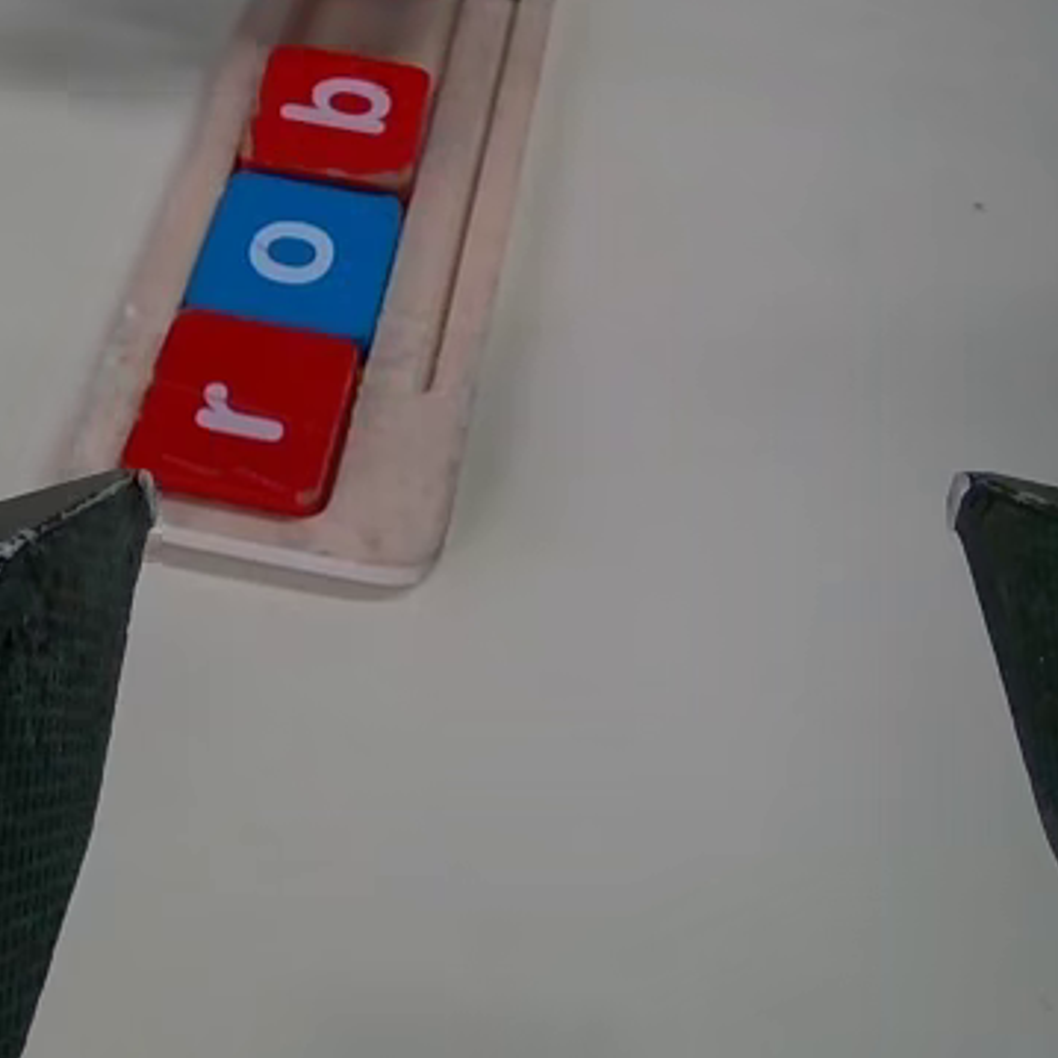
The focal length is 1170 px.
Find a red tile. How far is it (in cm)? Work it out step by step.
Position in the image: (246, 414)
Edge pixels: (145, 393), (341, 434)
Apparent span = sqrt((341 - 145)**2 + (434 - 393)**2) = 200 px
True span ~ 3.1 cm
Depth = focal length * true span / apparent span = 1170 * 3.1 / 200 = 18.1 cm
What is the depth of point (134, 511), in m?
0.096
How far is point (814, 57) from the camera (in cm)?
24.3
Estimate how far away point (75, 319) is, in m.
0.191
